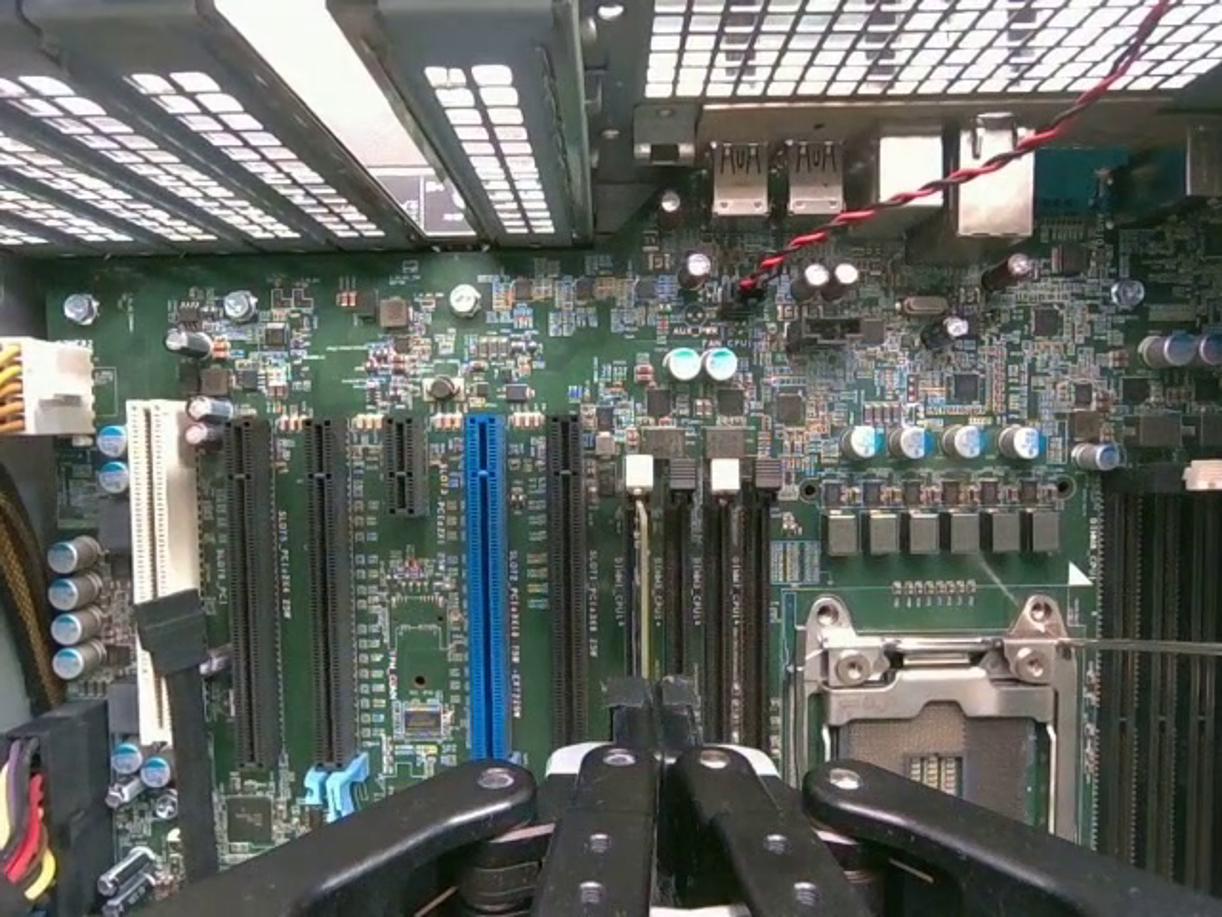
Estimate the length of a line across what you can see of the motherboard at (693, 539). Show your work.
Actual size ≈ 27.0 cm
Edges: (94, 568), (1103, 520)
Size in pixels = √((1103 - 94)² + (568 - 520)²) = 1010 px
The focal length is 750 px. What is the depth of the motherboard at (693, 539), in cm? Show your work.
Depth = focal length × actual size / size in pixels = 750 × 27.0 / 1010 = 20.0 cm
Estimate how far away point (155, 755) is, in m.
0.196
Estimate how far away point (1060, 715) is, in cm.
19.9
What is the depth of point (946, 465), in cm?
19.8
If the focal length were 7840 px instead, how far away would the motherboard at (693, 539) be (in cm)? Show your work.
Depth = focal length × actual size / size in pixels = 7840 × 27.0 / 1010 = 209.6 cm
